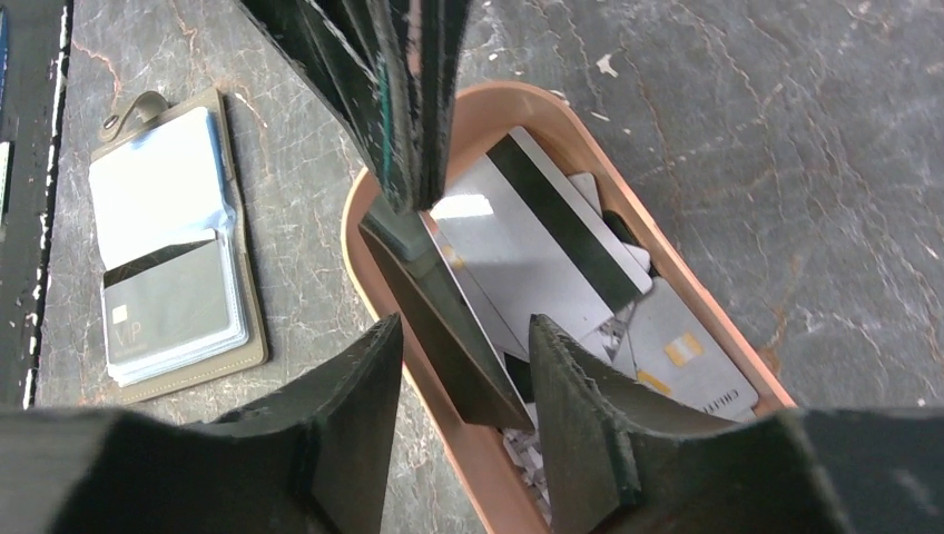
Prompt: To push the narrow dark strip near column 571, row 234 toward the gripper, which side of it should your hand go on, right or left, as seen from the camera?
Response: right

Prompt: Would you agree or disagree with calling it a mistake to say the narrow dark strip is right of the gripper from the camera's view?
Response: disagree

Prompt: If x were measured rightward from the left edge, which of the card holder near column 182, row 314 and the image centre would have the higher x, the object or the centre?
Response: the centre

